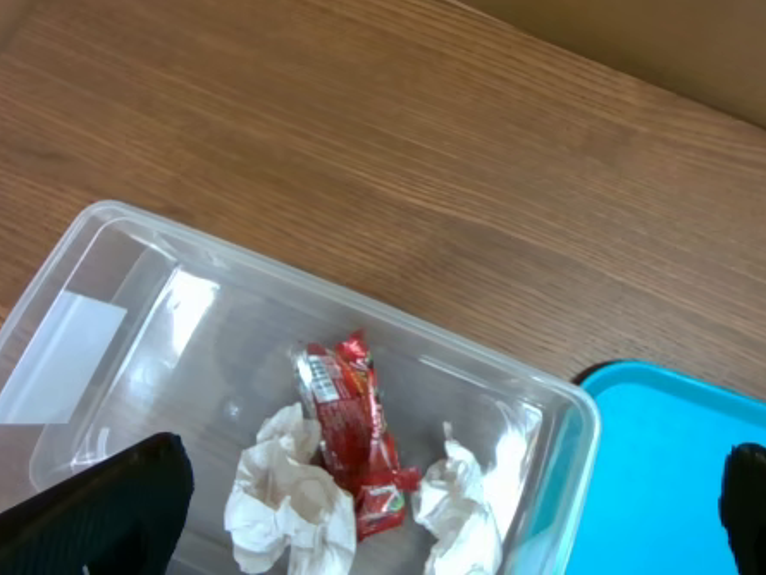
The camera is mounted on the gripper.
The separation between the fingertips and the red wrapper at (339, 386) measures 28.1 centimetres.
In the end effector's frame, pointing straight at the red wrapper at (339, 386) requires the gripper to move down.
